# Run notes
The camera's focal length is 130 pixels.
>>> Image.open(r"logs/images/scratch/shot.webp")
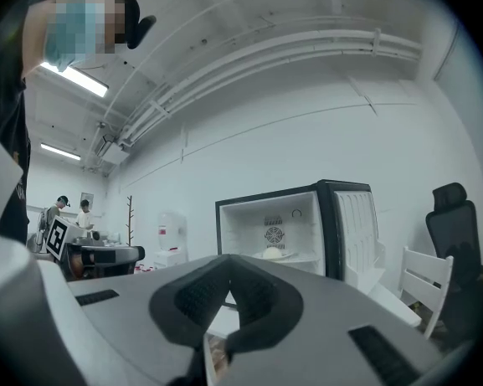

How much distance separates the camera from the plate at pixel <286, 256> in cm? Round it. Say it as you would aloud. forty-four centimetres
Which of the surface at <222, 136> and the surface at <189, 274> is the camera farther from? the surface at <222, 136>
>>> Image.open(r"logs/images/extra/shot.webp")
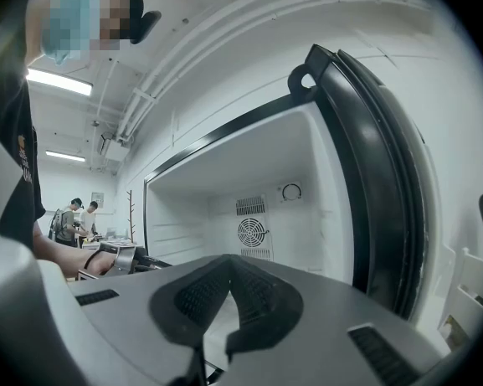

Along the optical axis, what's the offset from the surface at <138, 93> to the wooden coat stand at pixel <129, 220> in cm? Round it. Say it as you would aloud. sixty-seven centimetres
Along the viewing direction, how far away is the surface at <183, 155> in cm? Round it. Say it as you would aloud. twenty centimetres
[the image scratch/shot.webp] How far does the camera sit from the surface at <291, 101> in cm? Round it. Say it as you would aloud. one hundred nineteen centimetres
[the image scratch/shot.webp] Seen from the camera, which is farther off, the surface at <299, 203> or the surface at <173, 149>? the surface at <173, 149>
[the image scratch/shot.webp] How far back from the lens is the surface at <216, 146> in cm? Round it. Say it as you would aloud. one hundred forty-five centimetres
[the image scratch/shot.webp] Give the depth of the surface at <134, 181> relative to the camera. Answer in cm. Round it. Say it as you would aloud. two hundred sixteen centimetres
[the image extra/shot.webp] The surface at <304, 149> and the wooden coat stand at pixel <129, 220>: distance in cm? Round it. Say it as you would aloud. two hundred sixty-four centimetres
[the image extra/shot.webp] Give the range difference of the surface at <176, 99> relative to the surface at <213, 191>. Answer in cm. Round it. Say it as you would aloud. one hundred sixteen centimetres
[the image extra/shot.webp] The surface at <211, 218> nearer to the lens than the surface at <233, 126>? no
